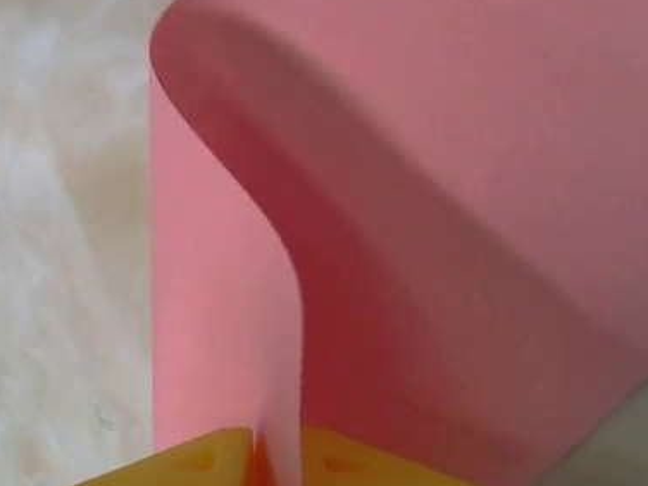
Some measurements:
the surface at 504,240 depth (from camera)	0.100m.
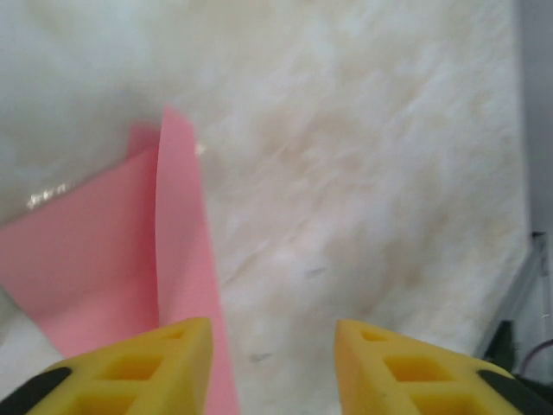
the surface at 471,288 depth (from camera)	0.352m.
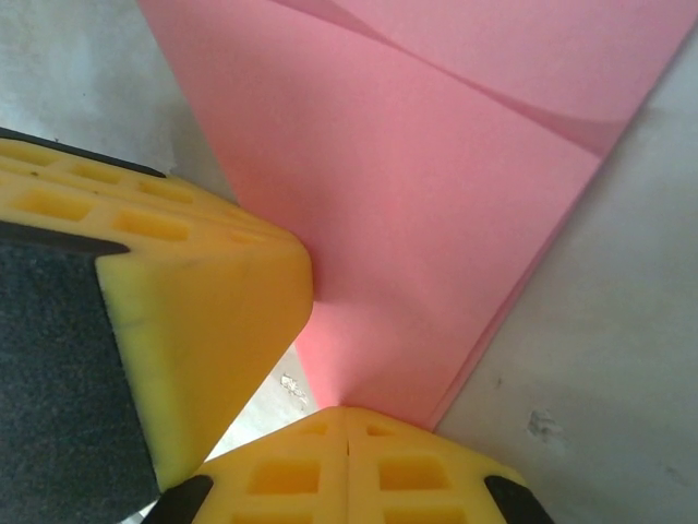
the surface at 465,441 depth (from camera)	0.076m.
